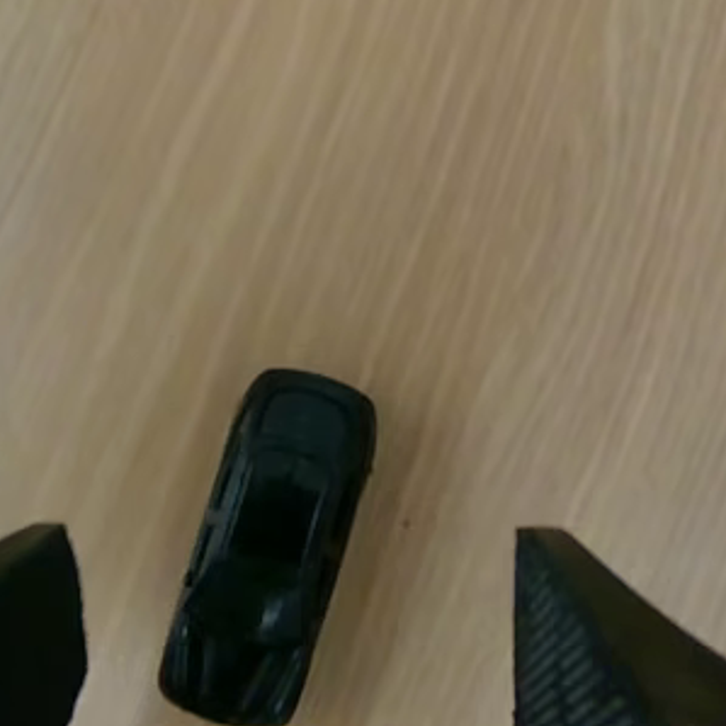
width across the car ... 3 centimeters
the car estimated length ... 7 centimeters
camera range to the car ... 18 centimeters
